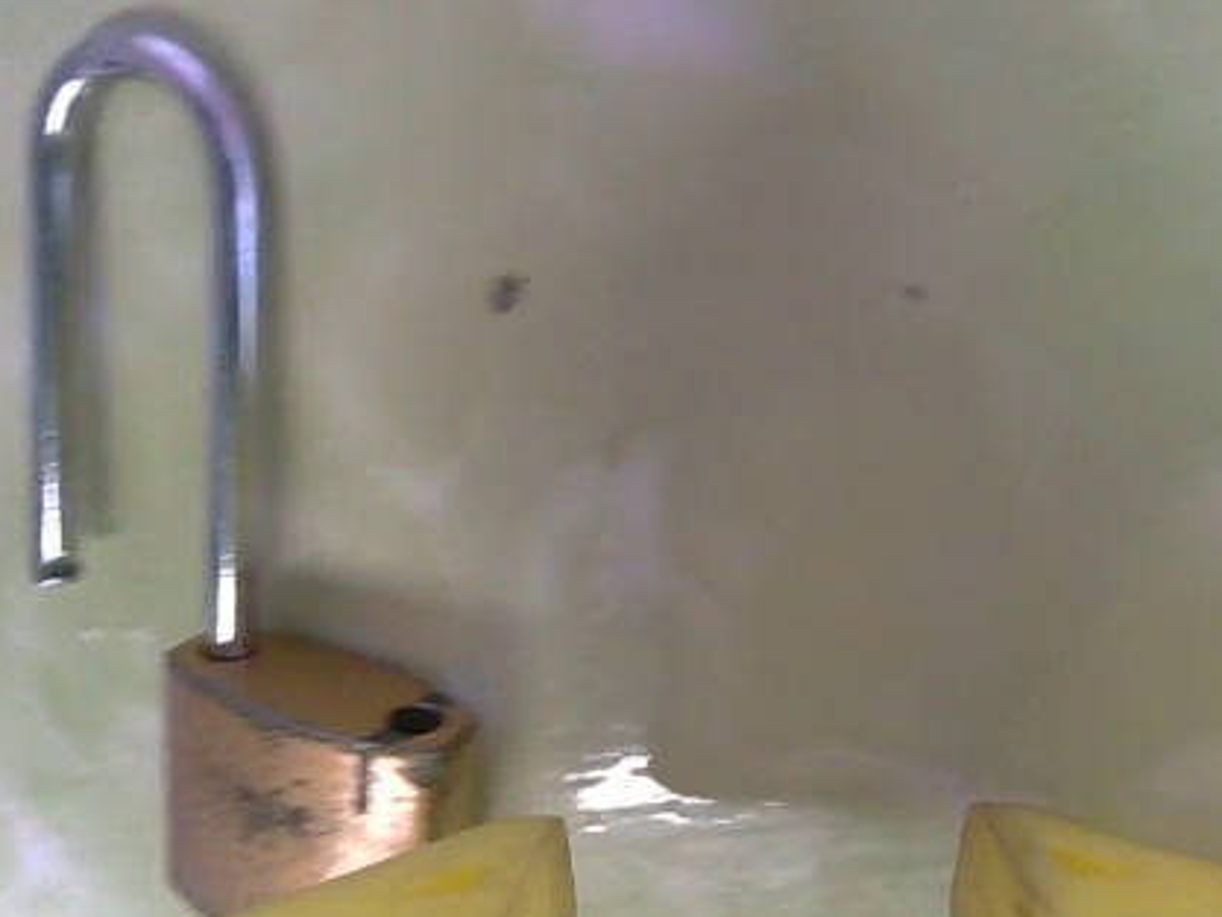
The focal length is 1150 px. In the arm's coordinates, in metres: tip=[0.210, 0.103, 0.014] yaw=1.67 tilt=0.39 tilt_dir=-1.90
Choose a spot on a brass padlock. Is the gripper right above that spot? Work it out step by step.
Brass padlock: at (320, 760)
Spot straight below the gripper: (794, 823)
Offset right in the picture ~ -0.039 m
Offset up in the picture ~ 0.006 m
Picture right, in the arm's axes = (cos(yaw), sin(yaw)) = (cos(1.67), sin(1.67)) = (-0.099, 0.995)
Picture up, in the arm's axes = (-sin(yaw), cos(yaw)) = (-0.995, -0.099)
Move = offset right * picture right + offset up * picture up = -0.039 * (-0.099, 0.995) + 0.006 * (-0.995, -0.099) = (-0.002, -0.039) m
Target = tip + move = (0.210, 0.103) + (-0.002, -0.039) = (0.208, 0.064) m
Distance to move = sqrt((-0.002)**2 + (-0.039)**2) = 0.039 m
Lined up (within 0.02 m)? 0.039 >= 0.02, so no
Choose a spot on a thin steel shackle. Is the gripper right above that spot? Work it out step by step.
Thin steel shackle: at (159, 48)
Spot straight below the gripper: (794, 823)
Offset right in the picture ~ -0.054 m
Offset up in the picture ~ 0.066 m
Picture right, in the arm's axes = (cos(yaw), sin(yaw)) = (cos(1.67), sin(1.67)) = (-0.099, 0.995)
Picture up, in the arm's axes = (-sin(yaw), cos(yaw)) = (-0.995, -0.099)
Move = offset right * picture right + offset up * picture up = -0.054 * (-0.099, 0.995) + 0.066 * (-0.995, -0.099) = (-0.060, -0.060) m
Target = tip + move = (0.210, 0.103) + (-0.060, -0.060) = (0.150, 0.043) m
Distance to move = sqrt((-0.060)**2 + (-0.060)**2) = 0.085 m
Lined up (within 0.02 m)? 0.085 >= 0.02, so no
